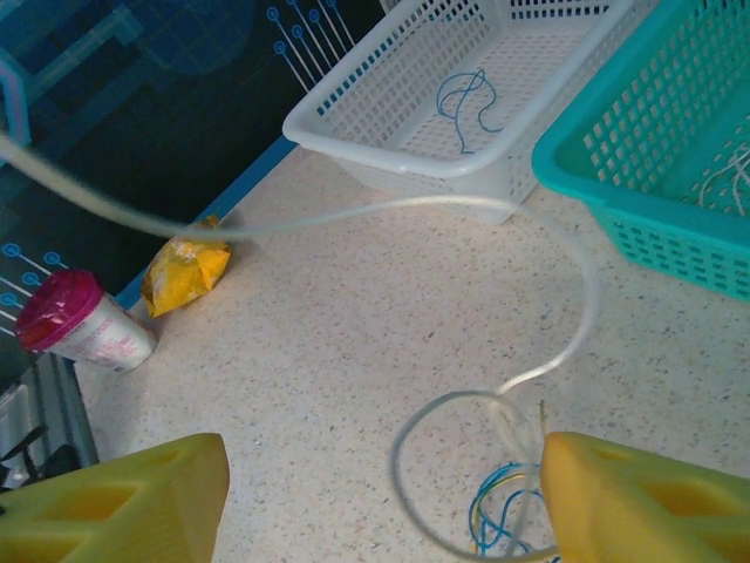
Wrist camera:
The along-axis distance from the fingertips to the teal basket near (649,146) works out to 25 cm.
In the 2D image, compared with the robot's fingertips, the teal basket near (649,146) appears higher.
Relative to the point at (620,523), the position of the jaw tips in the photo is higher.
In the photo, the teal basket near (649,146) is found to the right of the gripper.
